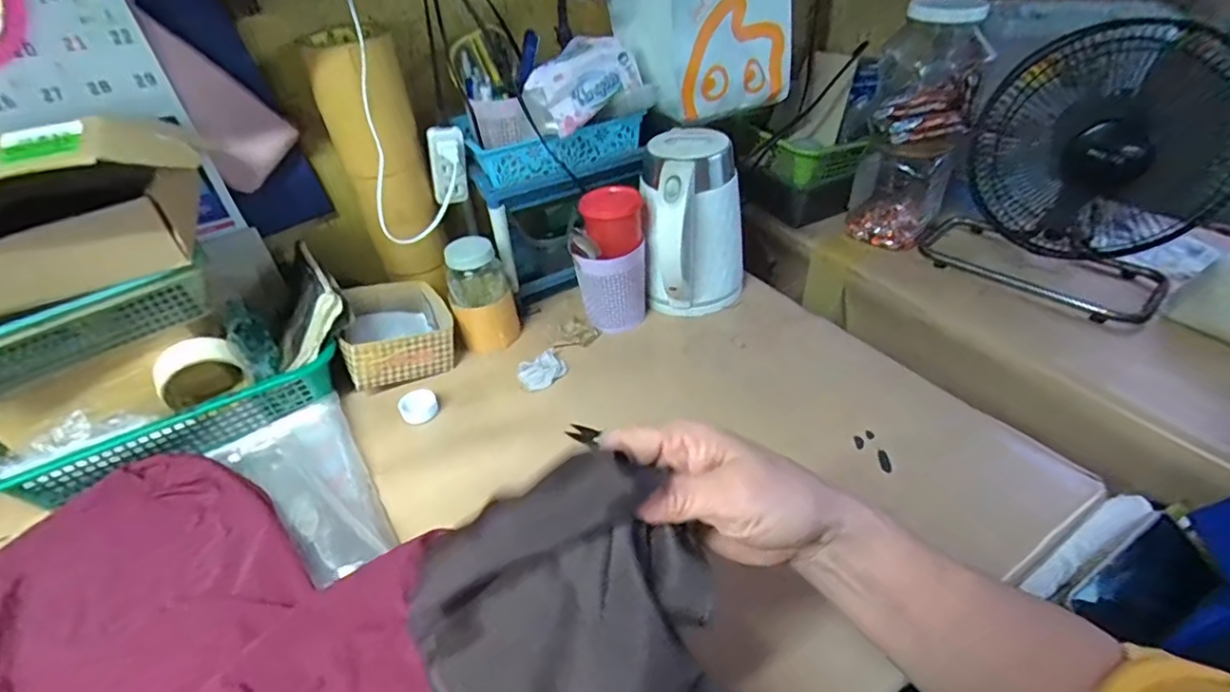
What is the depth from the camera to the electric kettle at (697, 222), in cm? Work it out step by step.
Edges: (685, 127), (700, 315)
Physical span across the view ≈ 25.0 cm
Span in the image = √((700 - 685)² + (315 - 127)²) = 189 px
Focal length ≈ 570 px
Depth = focal length × physical span / span in the image = 570 × 25.0 / 189 = 75.4 cm
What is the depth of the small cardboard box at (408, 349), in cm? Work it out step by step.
Edges: (338, 339), (455, 339)
Physical span across the view ≈ 15.2 cm
Span in the image = 455 - 338 = 117 px
Depth = focal length × physical span / span in the image = 570 × 15.2 / 117 = 74.1 cm
